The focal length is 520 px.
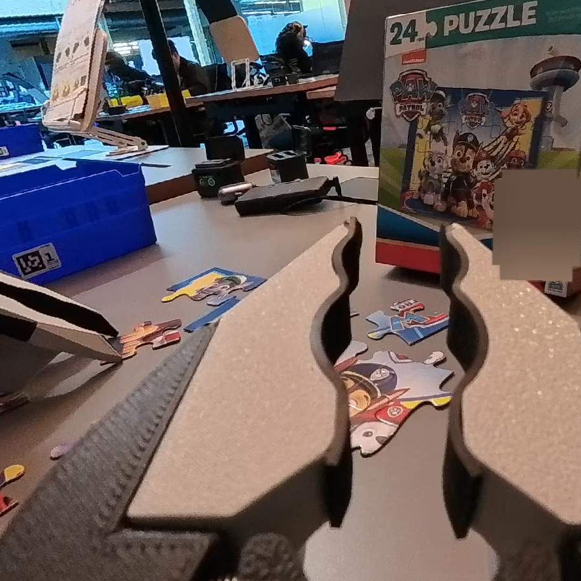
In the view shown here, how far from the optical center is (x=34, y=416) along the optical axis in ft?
1.287

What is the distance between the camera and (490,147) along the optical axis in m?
0.363

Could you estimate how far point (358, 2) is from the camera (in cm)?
55.8

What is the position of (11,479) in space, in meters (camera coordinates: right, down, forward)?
(-0.145, 0.103, 0.333)

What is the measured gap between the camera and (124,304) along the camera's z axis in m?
0.547

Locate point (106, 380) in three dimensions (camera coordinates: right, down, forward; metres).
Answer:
(-0.122, 0.063, 0.412)

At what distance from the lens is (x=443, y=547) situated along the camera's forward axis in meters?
0.207

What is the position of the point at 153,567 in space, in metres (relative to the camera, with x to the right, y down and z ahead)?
(-0.014, 0.031, 0.064)

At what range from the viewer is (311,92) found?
2.513 m

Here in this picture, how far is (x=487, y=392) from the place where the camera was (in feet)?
0.251

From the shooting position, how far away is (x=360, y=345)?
1.200 feet

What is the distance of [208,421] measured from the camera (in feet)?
0.266
